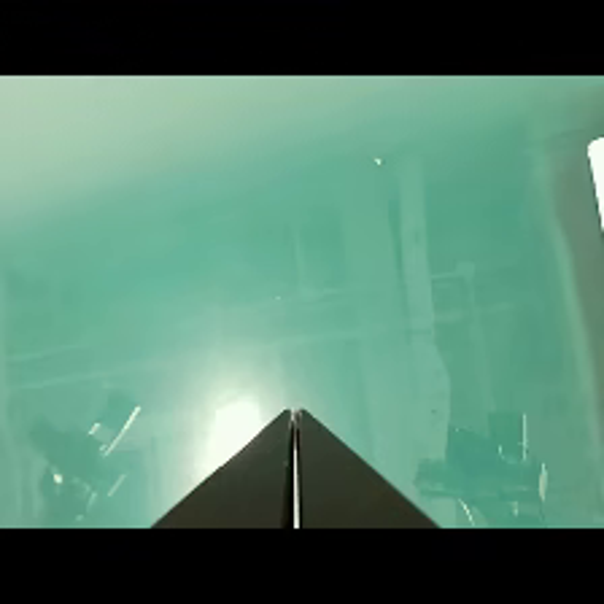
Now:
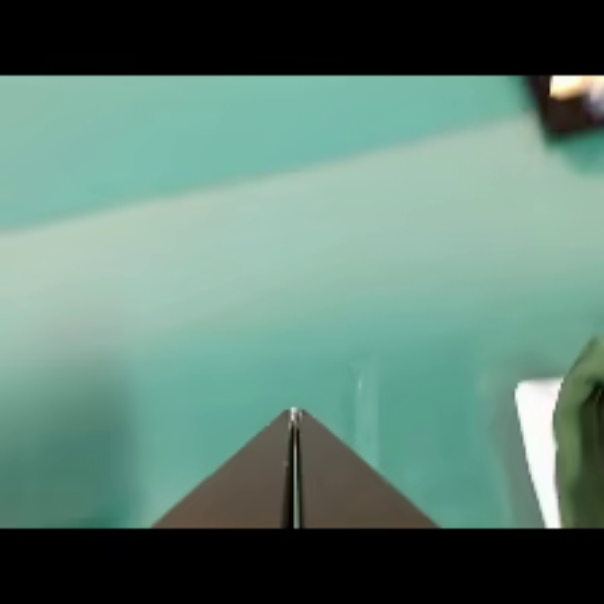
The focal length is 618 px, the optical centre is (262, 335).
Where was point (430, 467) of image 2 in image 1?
[458, 264]
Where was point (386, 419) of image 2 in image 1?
[402, 209]
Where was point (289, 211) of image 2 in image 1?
out of view
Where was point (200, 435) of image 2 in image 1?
[176, 253]
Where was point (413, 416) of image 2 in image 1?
[437, 201]
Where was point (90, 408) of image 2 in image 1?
[47, 234]
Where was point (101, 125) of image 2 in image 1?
out of view
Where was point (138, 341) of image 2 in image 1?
[91, 145]
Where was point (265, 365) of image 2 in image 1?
[246, 157]
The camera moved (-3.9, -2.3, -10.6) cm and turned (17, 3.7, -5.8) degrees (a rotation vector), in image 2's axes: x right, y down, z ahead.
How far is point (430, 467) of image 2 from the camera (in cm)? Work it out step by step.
Same point in image 1: (458, 264)
Lens distortion: small
Corrected for the turn = (458, 264) rotated by (-17, -3.7, 5.8) degrees = (414, 467)
Disparity in x = 414 - 430 = -16 px
Pixels from centre = 414 - 262 = 152 px
Depth = (focal length * move right - pixels from centre * move ahead) / disparity = (618 * (-3.9) - 152 * (-10.6)) / (-16) = (-2410.2 - (-1611.2)) / (-16) = -799 / (-16) = 49.9 cm
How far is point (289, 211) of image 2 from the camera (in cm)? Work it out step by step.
Same point in image 1: out of view, so can't triangulate
Depth by eye ≈ 66.0 cm
